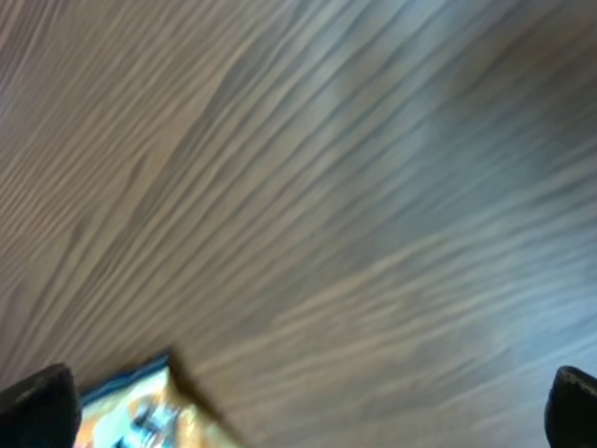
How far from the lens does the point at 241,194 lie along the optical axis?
0.851 ft

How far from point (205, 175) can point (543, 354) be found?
195mm

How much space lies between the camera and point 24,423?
0.080m

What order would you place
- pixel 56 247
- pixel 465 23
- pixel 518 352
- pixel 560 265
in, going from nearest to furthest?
pixel 465 23
pixel 560 265
pixel 518 352
pixel 56 247

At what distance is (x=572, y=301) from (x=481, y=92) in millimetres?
106

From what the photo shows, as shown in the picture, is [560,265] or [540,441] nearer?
[560,265]

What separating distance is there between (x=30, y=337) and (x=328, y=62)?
326 millimetres

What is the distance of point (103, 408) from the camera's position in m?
0.359

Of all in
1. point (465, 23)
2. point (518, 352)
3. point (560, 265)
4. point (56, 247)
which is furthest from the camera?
point (56, 247)

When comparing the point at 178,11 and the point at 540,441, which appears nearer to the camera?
the point at 178,11

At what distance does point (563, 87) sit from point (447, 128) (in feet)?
0.152

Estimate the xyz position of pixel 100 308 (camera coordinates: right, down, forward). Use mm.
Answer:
(-137, 59, 342)

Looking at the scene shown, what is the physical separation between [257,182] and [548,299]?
0.151 m

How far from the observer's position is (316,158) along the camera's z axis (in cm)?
23.5

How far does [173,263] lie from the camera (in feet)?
0.980

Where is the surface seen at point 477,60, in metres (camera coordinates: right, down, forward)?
(0.072, -0.065, 0.192)

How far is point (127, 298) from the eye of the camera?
32.7cm

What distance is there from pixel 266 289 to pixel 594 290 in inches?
6.50

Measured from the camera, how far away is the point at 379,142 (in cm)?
22.1

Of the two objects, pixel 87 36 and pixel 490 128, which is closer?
pixel 490 128

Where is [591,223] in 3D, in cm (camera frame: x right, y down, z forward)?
(12.5, 0.0, 20.3)

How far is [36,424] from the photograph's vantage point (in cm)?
8.4

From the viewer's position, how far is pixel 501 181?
20.9 cm
